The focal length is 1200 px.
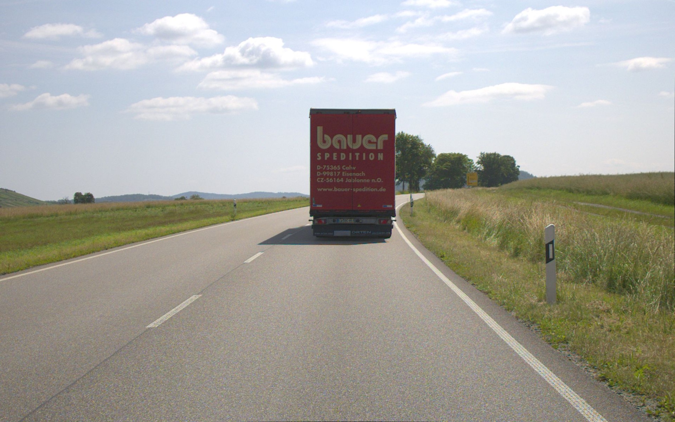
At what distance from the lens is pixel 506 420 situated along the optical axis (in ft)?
26.4

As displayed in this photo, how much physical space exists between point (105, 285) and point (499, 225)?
20.0m

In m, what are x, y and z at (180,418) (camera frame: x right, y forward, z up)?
(-1.03, 8.00, -1.40)

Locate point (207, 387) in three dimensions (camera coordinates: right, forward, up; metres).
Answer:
(-0.99, 9.30, -1.39)

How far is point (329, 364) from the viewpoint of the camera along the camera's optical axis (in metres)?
10.7

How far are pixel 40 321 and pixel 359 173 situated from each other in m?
21.5

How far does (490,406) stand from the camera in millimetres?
8645

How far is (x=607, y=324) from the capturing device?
536 inches

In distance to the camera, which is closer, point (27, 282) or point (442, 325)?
point (442, 325)

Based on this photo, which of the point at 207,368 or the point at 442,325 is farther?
the point at 442,325

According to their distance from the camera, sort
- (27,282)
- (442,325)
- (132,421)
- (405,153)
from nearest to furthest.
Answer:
(132,421) < (442,325) < (27,282) < (405,153)

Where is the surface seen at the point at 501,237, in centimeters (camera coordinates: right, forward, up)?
(491, 3566, -91)

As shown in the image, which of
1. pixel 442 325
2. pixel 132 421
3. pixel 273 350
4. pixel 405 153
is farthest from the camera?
pixel 405 153

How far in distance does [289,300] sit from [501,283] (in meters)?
4.03

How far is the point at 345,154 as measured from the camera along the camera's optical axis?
115 ft

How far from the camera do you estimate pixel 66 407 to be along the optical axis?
836 cm

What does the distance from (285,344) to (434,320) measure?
2.79 meters

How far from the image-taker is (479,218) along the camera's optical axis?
44.9 m

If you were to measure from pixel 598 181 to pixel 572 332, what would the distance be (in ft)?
196

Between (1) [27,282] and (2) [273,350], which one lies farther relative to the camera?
(1) [27,282]

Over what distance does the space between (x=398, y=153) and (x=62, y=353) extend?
2427 cm

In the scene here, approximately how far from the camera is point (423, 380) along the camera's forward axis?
9642 mm

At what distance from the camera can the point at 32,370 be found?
1029 cm
